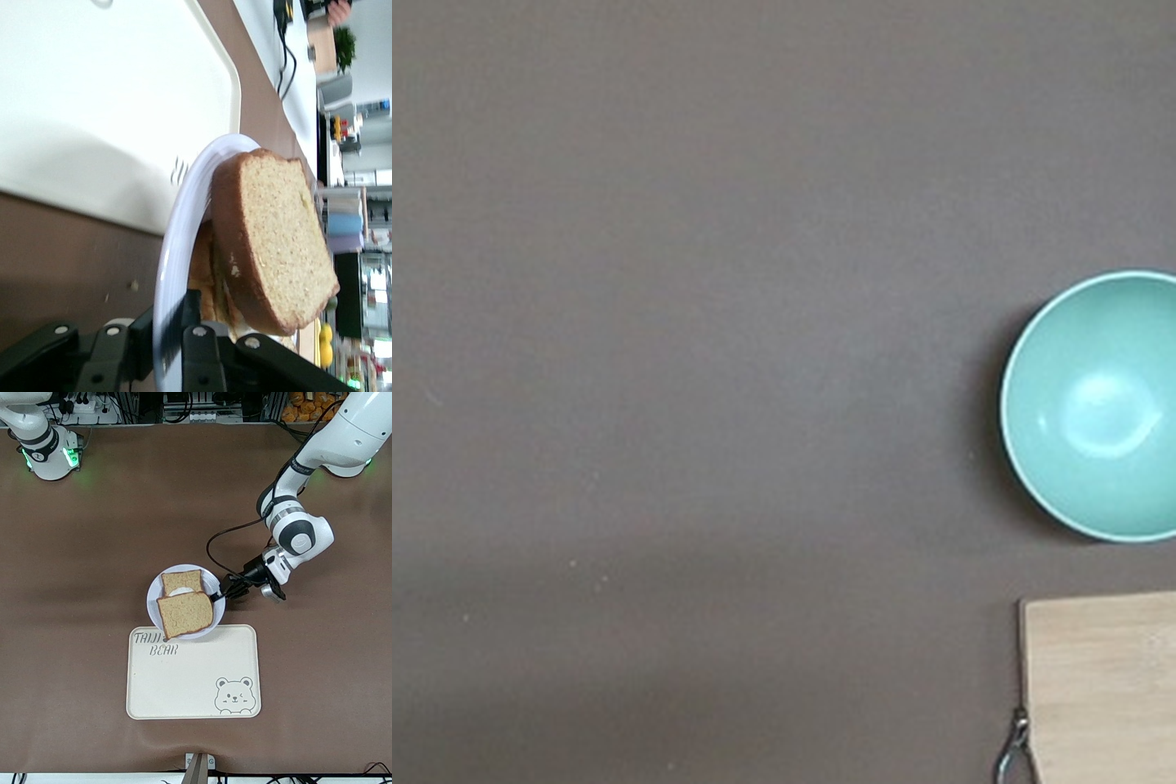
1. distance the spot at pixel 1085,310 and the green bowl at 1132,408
6.2 cm.
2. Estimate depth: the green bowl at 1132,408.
56.9 cm.
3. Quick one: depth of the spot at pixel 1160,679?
56.2 cm.
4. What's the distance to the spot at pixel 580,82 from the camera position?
59.0 cm.
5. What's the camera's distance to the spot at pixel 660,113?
58.9 cm.
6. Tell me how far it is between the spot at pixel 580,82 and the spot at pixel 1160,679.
44.4 cm.
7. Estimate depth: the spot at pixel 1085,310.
55.0 cm.
